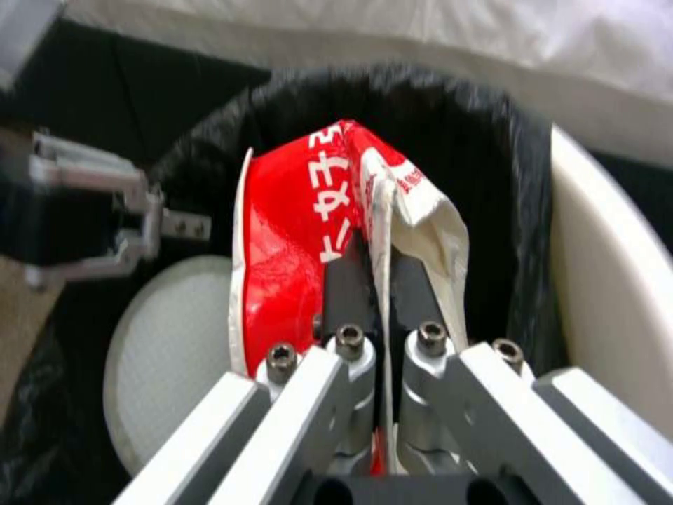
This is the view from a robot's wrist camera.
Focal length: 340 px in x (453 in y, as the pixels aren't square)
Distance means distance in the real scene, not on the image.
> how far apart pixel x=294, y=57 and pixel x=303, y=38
0.023 m
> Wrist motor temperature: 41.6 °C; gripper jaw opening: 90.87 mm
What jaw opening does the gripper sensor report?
The gripper sensor reports a jaw opening of 90.87 mm.
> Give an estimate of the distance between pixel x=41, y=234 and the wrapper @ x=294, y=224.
0.099 m
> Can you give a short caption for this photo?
Gripper holding a red wrapper over a bin
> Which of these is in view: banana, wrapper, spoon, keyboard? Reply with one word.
Wrapper
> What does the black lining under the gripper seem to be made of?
Thin black plastic
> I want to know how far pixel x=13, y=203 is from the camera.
0.130 m
